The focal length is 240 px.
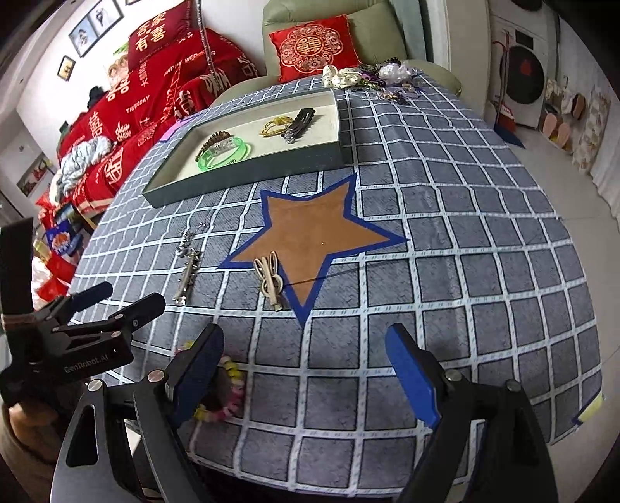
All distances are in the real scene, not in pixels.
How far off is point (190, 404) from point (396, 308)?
0.138 metres

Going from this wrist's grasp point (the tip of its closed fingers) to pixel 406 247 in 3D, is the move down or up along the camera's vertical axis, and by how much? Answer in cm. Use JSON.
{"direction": "up", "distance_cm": 5.0}

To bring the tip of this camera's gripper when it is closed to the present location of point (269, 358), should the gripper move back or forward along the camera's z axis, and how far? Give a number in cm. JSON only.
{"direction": "forward", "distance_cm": 2.9}

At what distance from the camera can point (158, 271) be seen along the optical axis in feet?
0.778

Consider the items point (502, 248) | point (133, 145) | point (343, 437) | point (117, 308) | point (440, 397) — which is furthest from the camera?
point (133, 145)

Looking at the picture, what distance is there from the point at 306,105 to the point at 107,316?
0.453m

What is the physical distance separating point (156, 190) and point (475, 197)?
0.390 m

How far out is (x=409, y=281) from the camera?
6.38 inches

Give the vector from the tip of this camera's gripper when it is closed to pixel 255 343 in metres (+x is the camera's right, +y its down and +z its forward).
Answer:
(-0.036, 0.022, 0.038)

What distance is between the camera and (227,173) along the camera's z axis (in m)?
0.257

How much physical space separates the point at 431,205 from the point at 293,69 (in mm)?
1096

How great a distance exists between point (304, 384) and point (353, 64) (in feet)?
3.921

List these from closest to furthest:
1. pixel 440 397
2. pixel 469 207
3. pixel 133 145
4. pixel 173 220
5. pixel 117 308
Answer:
pixel 440 397 < pixel 469 207 < pixel 117 308 < pixel 173 220 < pixel 133 145

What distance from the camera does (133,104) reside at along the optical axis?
47.97 inches

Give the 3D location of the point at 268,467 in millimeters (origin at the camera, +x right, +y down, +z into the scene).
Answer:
(-24, 136, 115)

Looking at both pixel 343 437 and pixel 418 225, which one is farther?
pixel 418 225

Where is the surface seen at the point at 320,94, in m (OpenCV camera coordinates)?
(0.029, -0.294, 0.336)

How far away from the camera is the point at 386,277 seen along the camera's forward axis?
0.169 metres

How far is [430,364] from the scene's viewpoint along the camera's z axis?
7.8 cm

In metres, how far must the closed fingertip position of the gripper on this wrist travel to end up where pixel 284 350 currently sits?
0.041

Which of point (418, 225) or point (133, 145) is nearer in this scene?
point (418, 225)

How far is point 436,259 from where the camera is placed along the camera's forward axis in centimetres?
16.4

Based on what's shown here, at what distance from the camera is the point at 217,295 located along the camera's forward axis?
0.650 ft

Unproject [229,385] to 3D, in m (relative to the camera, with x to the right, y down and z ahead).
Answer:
(-0.055, 0.089, 0.153)

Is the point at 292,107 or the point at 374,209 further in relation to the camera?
the point at 292,107

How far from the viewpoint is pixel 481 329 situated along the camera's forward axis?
12.9 centimetres

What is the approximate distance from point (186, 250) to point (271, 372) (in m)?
0.164
